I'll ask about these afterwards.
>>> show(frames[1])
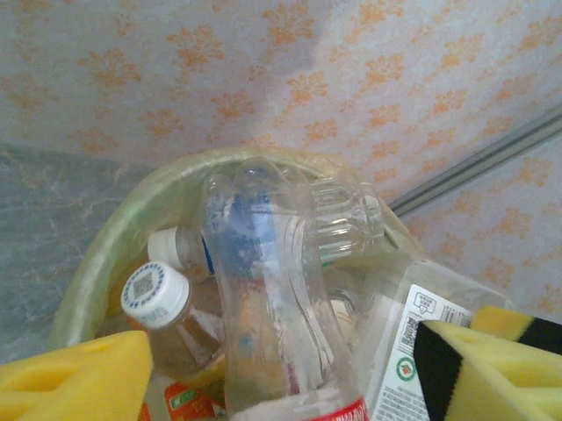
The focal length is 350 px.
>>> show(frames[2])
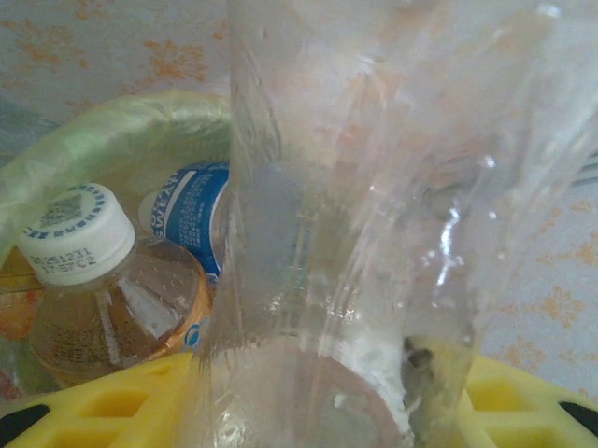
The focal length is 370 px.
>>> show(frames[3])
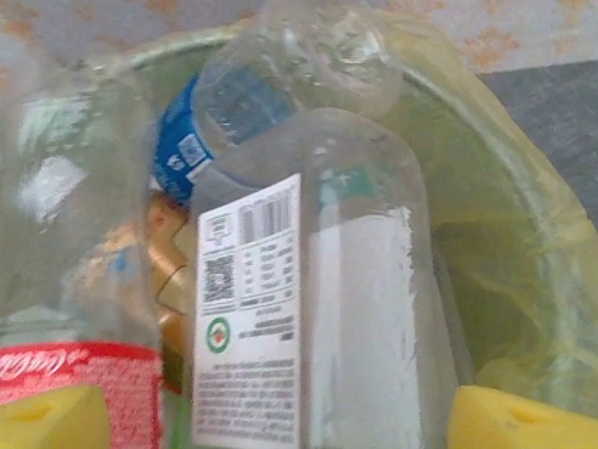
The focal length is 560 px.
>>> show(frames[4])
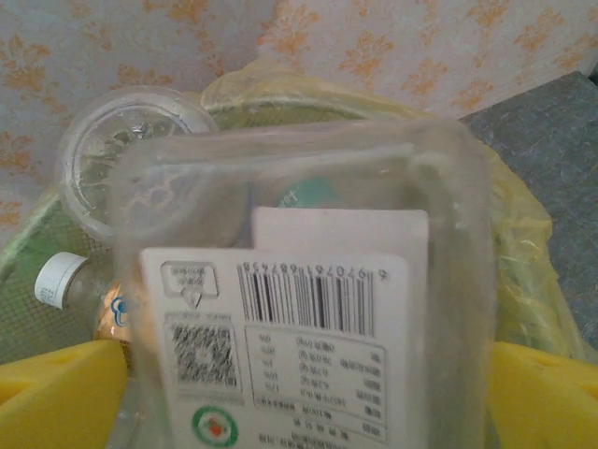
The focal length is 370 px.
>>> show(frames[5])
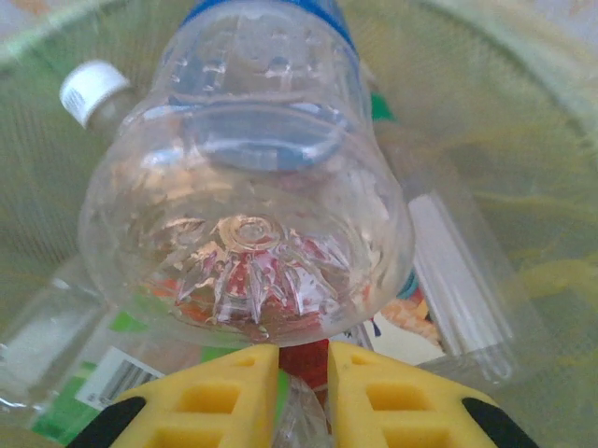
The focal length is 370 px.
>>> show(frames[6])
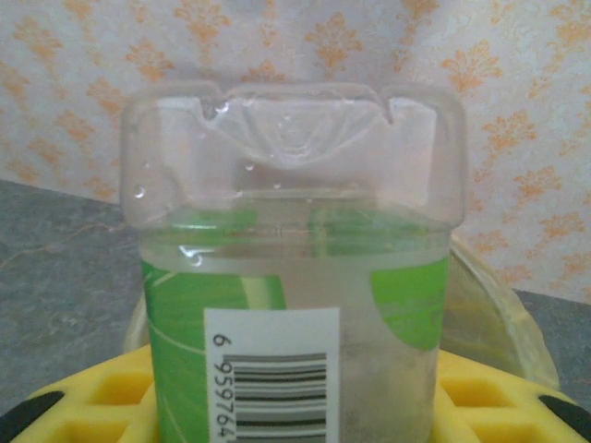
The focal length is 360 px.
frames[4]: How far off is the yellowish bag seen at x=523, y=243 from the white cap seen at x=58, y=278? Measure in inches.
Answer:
About 8.6 in.
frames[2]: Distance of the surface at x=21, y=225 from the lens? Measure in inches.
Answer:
About 3.6 in.
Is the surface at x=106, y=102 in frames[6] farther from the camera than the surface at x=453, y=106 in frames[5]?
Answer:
Yes.
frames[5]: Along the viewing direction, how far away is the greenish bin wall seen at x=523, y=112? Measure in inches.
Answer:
About 5.3 in.
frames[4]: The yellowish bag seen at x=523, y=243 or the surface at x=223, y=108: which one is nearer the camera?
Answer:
The yellowish bag seen at x=523, y=243.
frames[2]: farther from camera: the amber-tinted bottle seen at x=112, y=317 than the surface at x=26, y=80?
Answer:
No.
